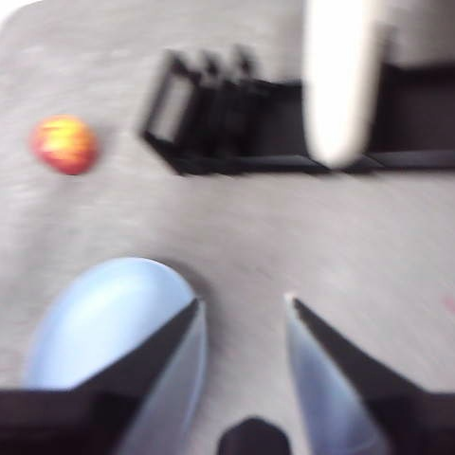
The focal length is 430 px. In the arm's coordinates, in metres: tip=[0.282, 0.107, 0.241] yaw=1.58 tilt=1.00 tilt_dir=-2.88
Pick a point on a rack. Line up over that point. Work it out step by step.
Rack: pixel (250, 124)
Spot straight below the gripper: (360, 424)
Error right in the picture: about -0.075 m
Error up in the picture: about 0.309 m
Picture right, in the arm's axes = (cos(yaw), sin(yaw)) = (cos(1.58), sin(1.58)) = (-0.009, 1.000)
Picture up, in the arm's axes = (-sin(yaw), cos(yaw)) = (-1.000, -0.009)
Move = error right * picture right + error up * picture up = -0.075 * (-0.009, 1.000) + 0.309 * (-1.000, -0.009) = (-0.308, -0.078) m
Target = tip + move = (0.282, 0.107) + (-0.308, -0.078) = (-0.026, 0.029) m
Length of the move = sqrt((-0.308)^2 + (-0.078)^2) = 0.318 m
Already lined up (within 0.02 m)? 0.318 >= 0.02, so no
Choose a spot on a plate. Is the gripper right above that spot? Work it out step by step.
Plate: pixel (109, 318)
Spot straight below the gripper: (360, 424)
Error right in the picture: about -0.245 m
Error up in the picture: about 0.114 m
Picture right, in the arm's axes = (cos(yaw), sin(yaw)) = (cos(1.58), sin(1.58)) = (-0.009, 1.000)
Picture up, in the arm's axes = (-sin(yaw), cos(yaw)) = (-1.000, -0.009)
Move = error right * picture right + error up * picture up = -0.245 * (-0.009, 1.000) + 0.114 * (-1.000, -0.009) = (-0.112, -0.246) m
Target = tip + move = (0.282, 0.107) + (-0.112, -0.246) = (0.170, -0.139) m
Length of the move = sqrt((-0.112)^2 + (-0.246)^2) = 0.270 m
Lined up (within 0.02 m)? 0.270 >= 0.02, so no
